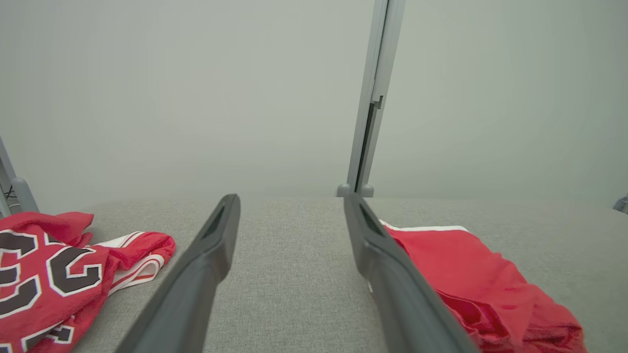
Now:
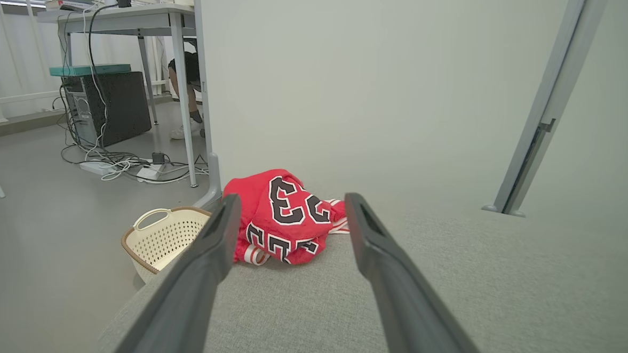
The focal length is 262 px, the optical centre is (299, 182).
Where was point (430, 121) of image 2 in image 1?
[274, 109]
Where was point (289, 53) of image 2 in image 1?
[90, 36]
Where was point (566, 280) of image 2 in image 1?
hidden
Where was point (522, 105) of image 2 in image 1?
[354, 85]
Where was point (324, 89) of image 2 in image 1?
[148, 80]
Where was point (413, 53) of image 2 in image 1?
[241, 35]
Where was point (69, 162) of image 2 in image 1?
out of view
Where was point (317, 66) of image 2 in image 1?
[132, 53]
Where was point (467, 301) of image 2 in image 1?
[283, 343]
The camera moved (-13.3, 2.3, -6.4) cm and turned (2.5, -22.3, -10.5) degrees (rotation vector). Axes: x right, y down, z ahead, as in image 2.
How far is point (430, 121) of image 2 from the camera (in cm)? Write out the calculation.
Match in image 1: (274, 109)
Lens distortion: small
Without the rotation = (274, 109) rotated by (-2.5, 22.3, 10.5) degrees = (391, 124)
Shift in x = 391 - 430 = -39 px
Pixels from centre = 391 - 299 = 92 px
Depth = (focal length * move right - pixels from centre * move ahead) / shift = (262 * (-13.3) - 92 * (-6.4)) / (-39) = (-3484.6 - (-588.8)) / (-39) = -2895.8 / (-39) = 74.3 cm
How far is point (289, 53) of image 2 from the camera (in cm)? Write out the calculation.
Match in image 1: (90, 36)
Lens distortion: too large to triangulate
Depth by eye ≈ 80.5 cm
